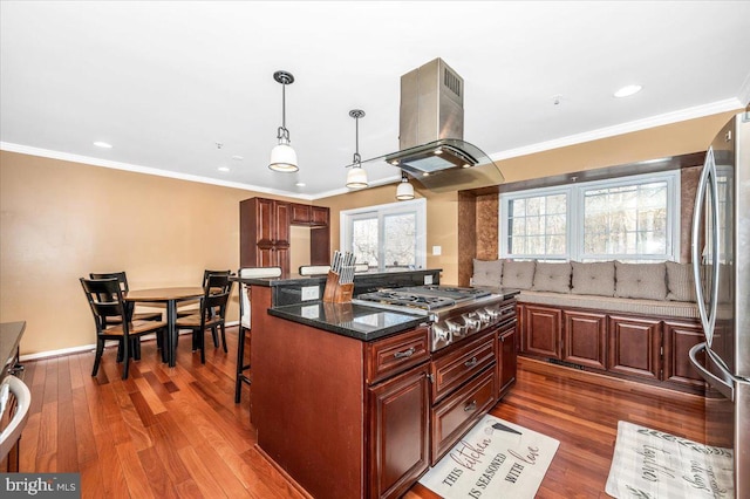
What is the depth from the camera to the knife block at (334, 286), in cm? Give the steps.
Edges: (330, 270), (330, 303)
Real size parallel to the image plane ≈ 21.8 cm
Size in pixels = 303 - 270 = 33 px
Focal length ≈ 310 px
Distance from the camera = focal length * real size / size in pixels = 310 * 21.8 / 33 = 204.8 cm
